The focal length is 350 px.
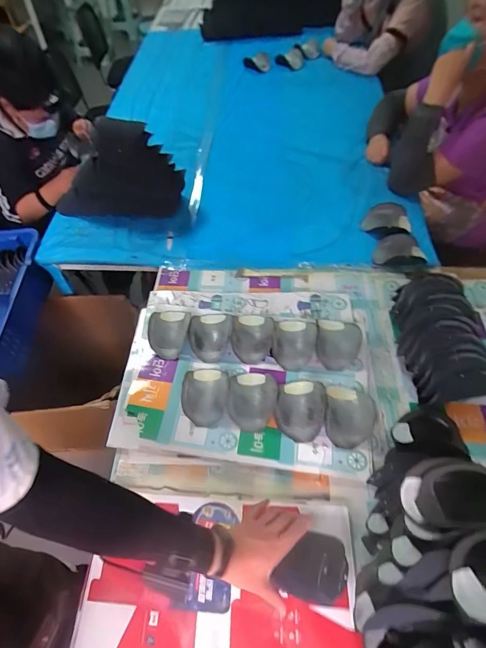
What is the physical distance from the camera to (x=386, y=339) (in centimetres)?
93.1

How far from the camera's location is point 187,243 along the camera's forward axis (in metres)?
1.159

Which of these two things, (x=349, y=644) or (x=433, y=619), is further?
(x=349, y=644)

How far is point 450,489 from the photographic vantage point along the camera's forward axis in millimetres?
505

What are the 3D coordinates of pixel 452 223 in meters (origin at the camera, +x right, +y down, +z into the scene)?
(0.759, -0.351, 1.428)

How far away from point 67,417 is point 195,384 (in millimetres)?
427

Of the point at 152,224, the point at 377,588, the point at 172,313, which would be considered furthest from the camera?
the point at 152,224

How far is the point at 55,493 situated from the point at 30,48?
1.423 metres

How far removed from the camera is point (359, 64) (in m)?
2.055

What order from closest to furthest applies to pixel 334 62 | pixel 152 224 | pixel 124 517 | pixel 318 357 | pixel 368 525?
pixel 124 517, pixel 368 525, pixel 318 357, pixel 152 224, pixel 334 62

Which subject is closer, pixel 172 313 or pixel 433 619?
pixel 433 619

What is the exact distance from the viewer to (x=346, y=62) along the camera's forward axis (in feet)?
6.977

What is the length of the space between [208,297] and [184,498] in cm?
52.8

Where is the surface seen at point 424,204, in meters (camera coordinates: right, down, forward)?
(0.647, -0.416, 1.402)

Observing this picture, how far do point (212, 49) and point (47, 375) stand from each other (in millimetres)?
2095

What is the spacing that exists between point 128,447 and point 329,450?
0.423 meters

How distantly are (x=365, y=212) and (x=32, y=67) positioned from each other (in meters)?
1.152

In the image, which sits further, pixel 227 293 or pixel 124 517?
pixel 227 293

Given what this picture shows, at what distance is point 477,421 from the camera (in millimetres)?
776

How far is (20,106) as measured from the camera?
1.203m

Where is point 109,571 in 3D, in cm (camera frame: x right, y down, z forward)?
(-23.9, 44.5, 54.7)

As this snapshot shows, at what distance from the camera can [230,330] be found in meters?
0.862

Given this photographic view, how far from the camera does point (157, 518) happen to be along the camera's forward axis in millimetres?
435
